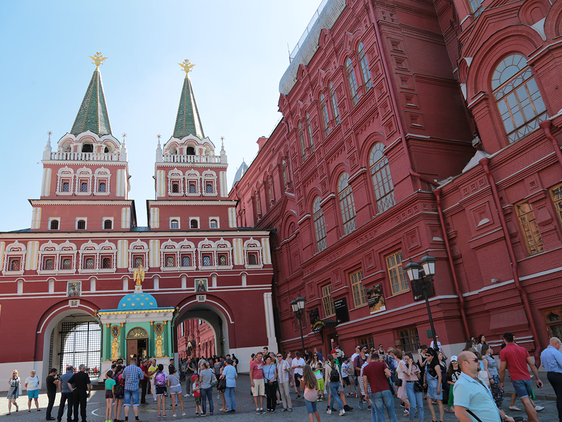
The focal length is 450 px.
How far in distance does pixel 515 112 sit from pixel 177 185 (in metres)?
25.8

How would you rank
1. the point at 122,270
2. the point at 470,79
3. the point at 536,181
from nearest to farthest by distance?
the point at 536,181 → the point at 470,79 → the point at 122,270

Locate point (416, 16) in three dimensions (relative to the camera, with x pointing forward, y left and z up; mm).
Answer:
(23218, -6853, 9857)

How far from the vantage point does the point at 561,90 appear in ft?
48.5

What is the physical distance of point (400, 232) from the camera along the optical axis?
1989 cm

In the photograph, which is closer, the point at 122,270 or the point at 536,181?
the point at 536,181

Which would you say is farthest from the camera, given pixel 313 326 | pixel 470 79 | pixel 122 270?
pixel 122 270

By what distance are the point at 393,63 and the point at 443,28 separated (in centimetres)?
423

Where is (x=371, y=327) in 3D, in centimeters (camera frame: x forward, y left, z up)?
(2149, -424, -547)

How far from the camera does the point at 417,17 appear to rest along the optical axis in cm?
2327

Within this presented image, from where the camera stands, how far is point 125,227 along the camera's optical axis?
33.4 meters

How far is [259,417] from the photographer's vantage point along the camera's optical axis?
39.9 ft

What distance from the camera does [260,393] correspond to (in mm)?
12731

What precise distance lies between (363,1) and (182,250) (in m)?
20.1

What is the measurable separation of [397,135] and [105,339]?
2035cm

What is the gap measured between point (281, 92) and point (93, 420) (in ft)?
82.1

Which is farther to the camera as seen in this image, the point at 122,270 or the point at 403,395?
the point at 122,270

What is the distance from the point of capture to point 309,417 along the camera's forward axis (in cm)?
940

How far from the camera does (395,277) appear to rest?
20434 millimetres

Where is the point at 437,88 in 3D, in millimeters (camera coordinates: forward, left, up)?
(21986, -7506, 5868)

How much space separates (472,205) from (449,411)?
8729mm

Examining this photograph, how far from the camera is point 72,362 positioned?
110 ft

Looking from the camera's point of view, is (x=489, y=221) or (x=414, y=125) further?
(x=414, y=125)
